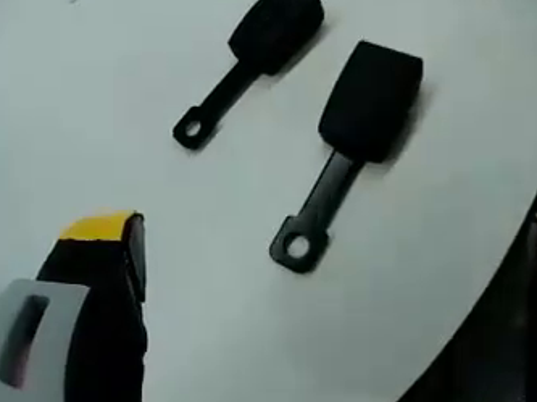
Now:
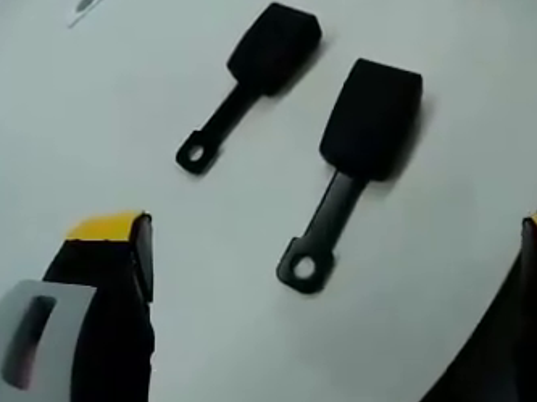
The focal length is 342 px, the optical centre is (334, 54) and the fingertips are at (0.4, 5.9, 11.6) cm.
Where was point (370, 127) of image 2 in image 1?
[369, 107]
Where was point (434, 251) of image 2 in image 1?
[430, 235]
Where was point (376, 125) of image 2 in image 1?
[375, 104]
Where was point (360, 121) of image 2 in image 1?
[359, 103]
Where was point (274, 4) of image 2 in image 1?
out of view
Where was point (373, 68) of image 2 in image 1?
[374, 50]
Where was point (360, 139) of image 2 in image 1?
[359, 120]
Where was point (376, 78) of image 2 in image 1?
[377, 60]
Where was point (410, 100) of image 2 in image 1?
[410, 84]
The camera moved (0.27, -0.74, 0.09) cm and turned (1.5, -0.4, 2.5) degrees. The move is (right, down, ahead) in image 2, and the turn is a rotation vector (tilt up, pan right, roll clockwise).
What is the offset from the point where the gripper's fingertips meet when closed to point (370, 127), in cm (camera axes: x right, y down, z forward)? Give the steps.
Match in image 1: (369, 107)
Lens distortion: small
Without the rotation = (369, 107) rotated by (-1.5, 0.4, -2.5) degrees = (374, 115)
Disparity in y = 115 - 127 = -12 px
Pixels from centre = 115 - 54 = 61 px
Depth = (focal length × move down - pixels from centre × move ahead) / disparity = (342 × (-0.74) - 61 × 0.09) / (-12) = (-253.08 - 5.49) / (-12) = -258.57 / (-12) = 21.5 cm
Right of the camera = (x - centre x) × depth / focal length = (370 - 334) × 21.5 / 342 = 2.3 cm
Down from the camera = (y - centre y) × depth / focal length = (127 - 54) × 21.5 / 342 = 4.6 cm
Offset = (right, down, depth) - fingertips = (2.3, 4.6, 21.5) - (0.4, 5.9, 11.6) = (1.9, -1.3, 9.9) cm
Between the fingers? no
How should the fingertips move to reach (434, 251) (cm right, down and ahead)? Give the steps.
Match in image 1: (430, 235)
Lens distortion: too large to triangulate
Estimated depth ≈ 17.2 cm
Right of the camera ≈ 5.9 cm
Down from the camera ≈ 11.6 cm
Offset = (right, down, depth) - fingertips = (5.9, 11.6, 17.2) - (0.4, 5.9, 11.6) = (5.5, 5.7, 5.6) cm
Between the fingers? no
